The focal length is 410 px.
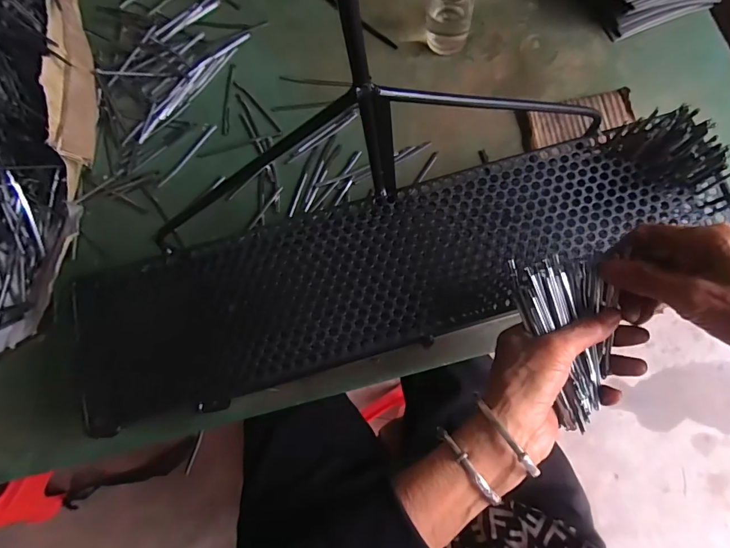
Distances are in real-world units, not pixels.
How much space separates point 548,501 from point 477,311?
21.0 centimetres

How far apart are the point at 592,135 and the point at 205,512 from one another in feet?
3.568

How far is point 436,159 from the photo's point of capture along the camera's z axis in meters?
0.484

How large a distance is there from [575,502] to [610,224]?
0.940ft

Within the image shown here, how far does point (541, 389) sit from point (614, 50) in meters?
0.466

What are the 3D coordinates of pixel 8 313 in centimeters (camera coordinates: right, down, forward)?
(-39.8, 4.5, 49.9)

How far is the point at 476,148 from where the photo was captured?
0.478 m

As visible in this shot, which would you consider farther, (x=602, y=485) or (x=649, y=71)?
(x=602, y=485)

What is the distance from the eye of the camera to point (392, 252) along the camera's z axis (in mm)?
381

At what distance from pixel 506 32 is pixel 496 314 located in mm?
383

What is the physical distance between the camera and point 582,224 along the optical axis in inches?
14.21

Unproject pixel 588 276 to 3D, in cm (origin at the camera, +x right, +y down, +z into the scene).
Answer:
(17.2, 0.2, 30.0)

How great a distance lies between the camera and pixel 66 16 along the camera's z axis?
502 millimetres

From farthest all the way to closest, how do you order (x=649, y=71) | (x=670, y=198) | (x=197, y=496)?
(x=197, y=496)
(x=649, y=71)
(x=670, y=198)

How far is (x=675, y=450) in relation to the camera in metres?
0.908

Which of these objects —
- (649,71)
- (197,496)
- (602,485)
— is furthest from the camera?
(197,496)

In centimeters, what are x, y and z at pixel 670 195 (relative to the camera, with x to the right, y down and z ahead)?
(28.4, -7.3, 35.6)

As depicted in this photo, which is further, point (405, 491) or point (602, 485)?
point (602, 485)

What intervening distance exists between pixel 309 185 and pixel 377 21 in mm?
233

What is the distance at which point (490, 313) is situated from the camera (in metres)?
0.374

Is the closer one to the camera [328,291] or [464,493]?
[464,493]

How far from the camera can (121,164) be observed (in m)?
0.522

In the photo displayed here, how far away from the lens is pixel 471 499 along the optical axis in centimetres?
25.7
